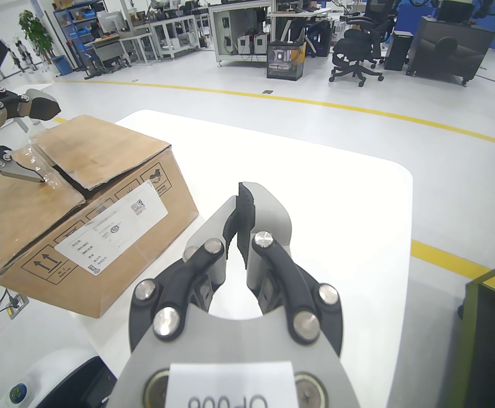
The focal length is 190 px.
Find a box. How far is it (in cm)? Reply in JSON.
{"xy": [79, 234], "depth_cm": 20.8}
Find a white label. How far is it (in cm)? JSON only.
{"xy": [98, 242], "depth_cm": 23.0}
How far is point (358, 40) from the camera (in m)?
2.137
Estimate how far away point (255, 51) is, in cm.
291.0
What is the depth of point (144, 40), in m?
4.137
